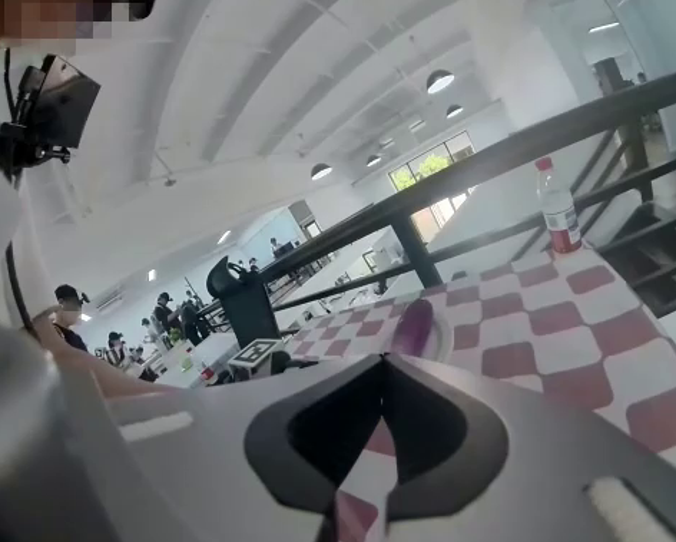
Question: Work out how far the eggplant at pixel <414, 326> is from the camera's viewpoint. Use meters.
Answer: roughly 0.299 meters

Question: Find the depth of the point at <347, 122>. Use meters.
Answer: roughly 4.567 meters

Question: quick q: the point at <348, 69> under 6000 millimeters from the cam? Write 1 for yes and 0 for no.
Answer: 1

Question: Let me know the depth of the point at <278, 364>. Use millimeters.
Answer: roughly 297 millimeters

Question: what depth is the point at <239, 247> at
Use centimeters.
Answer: roughly 526.2 centimeters

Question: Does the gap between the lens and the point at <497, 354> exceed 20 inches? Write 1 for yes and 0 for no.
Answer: 0

